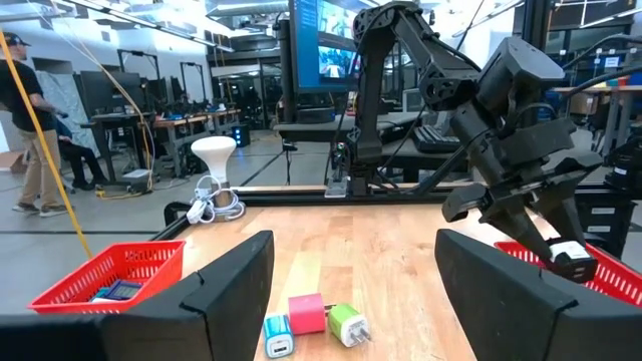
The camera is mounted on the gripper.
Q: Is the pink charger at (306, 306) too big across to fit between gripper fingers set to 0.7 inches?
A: yes
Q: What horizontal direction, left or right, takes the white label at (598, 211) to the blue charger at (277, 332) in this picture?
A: left
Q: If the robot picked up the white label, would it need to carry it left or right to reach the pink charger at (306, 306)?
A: left
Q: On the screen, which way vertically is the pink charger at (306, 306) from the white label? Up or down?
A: down
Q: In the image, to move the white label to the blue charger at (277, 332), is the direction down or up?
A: down
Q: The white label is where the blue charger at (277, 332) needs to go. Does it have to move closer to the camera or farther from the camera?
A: farther
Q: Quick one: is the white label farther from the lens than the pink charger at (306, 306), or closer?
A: farther
